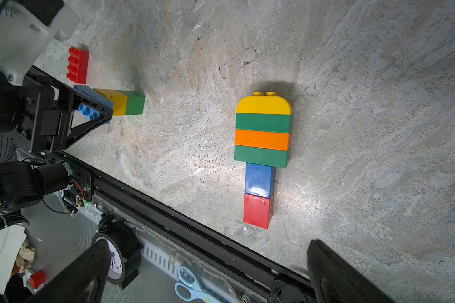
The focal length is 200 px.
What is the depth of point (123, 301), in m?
0.468
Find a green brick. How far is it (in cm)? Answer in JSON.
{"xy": [276, 123], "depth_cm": 22.7}
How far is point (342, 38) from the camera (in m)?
0.214
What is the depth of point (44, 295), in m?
0.063
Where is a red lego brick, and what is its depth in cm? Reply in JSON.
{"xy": [258, 206], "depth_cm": 25.0}
